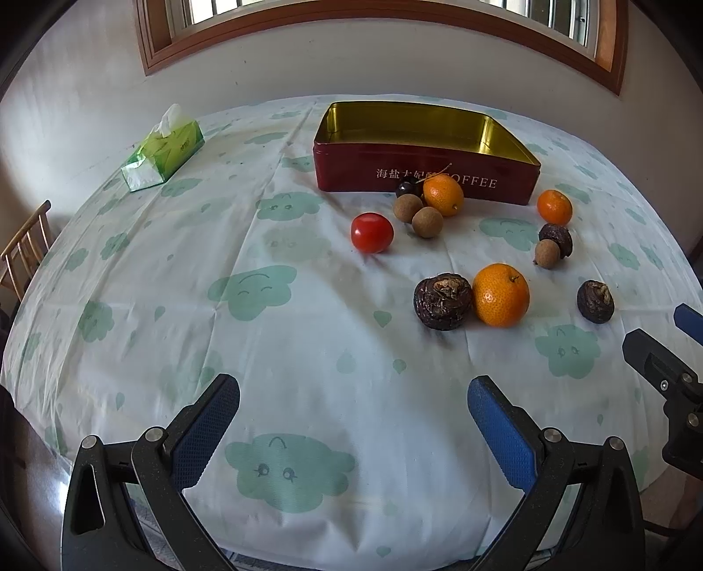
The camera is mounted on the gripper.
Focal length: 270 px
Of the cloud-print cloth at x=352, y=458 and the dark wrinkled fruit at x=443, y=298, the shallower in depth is the cloud-print cloth.
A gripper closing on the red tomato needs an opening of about 1.2 in.
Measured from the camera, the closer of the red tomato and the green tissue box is the red tomato.
